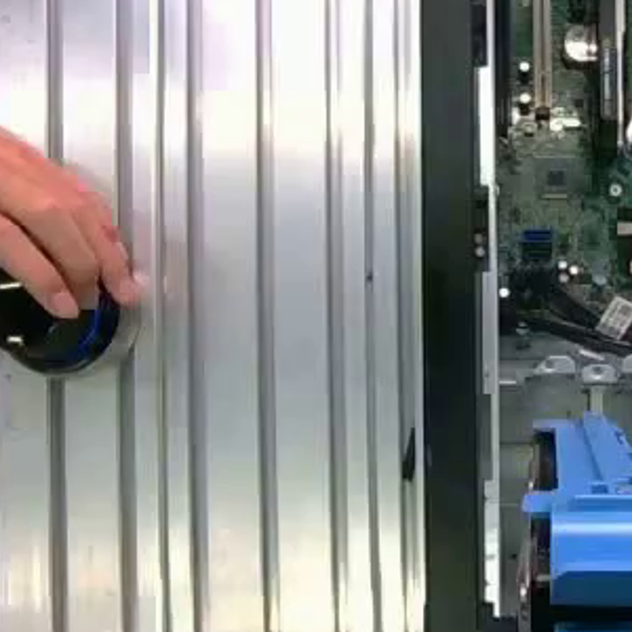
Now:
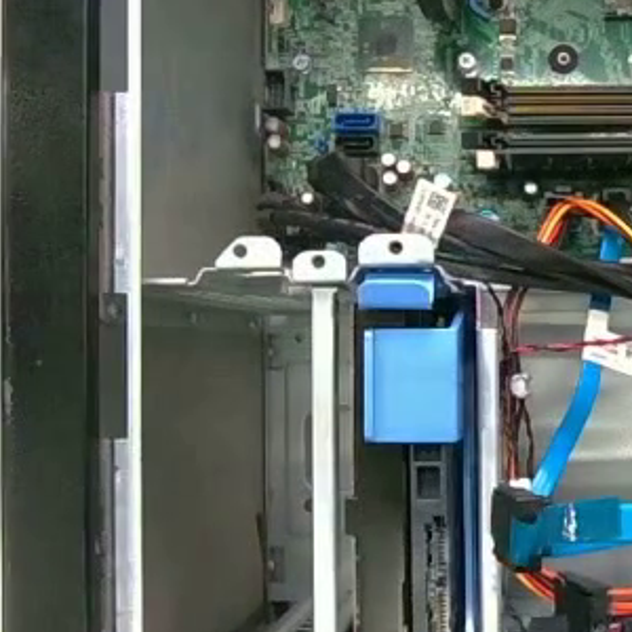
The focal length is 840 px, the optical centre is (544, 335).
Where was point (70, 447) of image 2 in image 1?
[466, 487]
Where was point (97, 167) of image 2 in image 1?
[475, 318]
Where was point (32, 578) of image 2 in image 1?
[444, 564]
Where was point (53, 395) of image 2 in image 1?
[456, 456]
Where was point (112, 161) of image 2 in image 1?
[482, 314]
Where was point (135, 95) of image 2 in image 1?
[494, 274]
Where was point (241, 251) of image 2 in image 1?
[546, 363]
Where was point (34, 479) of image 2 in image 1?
[445, 505]
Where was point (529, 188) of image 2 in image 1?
out of view
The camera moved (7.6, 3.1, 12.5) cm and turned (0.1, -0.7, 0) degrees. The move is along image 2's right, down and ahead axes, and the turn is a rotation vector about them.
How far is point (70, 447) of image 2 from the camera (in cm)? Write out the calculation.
In image 1: (466, 487)
Lens distortion: small
Without the rotation = (466, 487) rotated by (-0.1, 0.7, 0) degrees = (476, 488)
Shift in x = 476 − 70 = 406 px
Pixels from centre = 476 − 544 = -68 px
Depth = (focal length × move right − pixels from centre × move ahead) / shift = (840 × 7.6 − (-68) × 12.5) / 406 = (6384 − (-850)) / 406 = 7234 / 406 = 17.8 cm
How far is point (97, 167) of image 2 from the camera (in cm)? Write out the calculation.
In image 1: (475, 318)
Lens distortion: small
Without the rotation = (475, 318) rotated by (-0.1, 0.7, 0) degrees = (485, 319)
Shift in x = 485 − 97 = 388 px
Pixels from centre = 485 − 544 = -59 px
Depth = (focal length × move right − pixels from centre × move ahead) / shift = (840 × 7.6 − (-59) × 12.5) / 388 = (6384 − (-737.5)) / 388 = 7121.5 / 388 = 18.4 cm
